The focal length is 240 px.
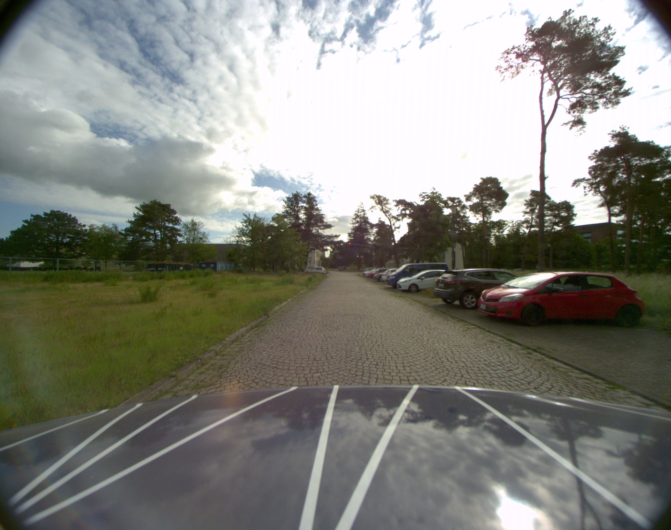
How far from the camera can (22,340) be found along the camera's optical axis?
199 inches

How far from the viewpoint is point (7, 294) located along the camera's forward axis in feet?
36.9

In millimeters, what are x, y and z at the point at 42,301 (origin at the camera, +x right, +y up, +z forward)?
(-12644, -1461, 10125)

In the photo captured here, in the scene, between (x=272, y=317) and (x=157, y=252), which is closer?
(x=272, y=317)

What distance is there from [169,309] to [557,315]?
1205 cm

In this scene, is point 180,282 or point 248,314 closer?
point 248,314

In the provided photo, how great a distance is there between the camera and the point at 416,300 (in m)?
12.7

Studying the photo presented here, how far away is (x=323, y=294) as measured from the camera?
1467 cm

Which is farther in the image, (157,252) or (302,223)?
(157,252)

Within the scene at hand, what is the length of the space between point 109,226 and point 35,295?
241 feet

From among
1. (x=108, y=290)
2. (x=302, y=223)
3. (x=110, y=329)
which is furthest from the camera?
(x=302, y=223)

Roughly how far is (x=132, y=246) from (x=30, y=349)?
232 ft

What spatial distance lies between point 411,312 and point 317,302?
4.42 meters

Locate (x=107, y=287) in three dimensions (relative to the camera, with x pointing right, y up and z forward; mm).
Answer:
(-14632, -1256, 15032)

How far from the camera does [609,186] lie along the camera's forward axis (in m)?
35.8

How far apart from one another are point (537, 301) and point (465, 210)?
65.1 m

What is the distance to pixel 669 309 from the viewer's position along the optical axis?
23.0ft

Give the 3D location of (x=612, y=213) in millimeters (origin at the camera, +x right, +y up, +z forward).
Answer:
(42819, 8452, 36575)

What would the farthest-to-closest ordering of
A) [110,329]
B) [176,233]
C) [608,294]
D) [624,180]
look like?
1. [176,233]
2. [624,180]
3. [608,294]
4. [110,329]

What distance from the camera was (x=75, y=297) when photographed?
37.1 feet

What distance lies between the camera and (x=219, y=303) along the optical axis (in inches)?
398

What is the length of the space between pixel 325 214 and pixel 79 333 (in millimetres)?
62239

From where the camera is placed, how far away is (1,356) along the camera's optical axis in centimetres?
391
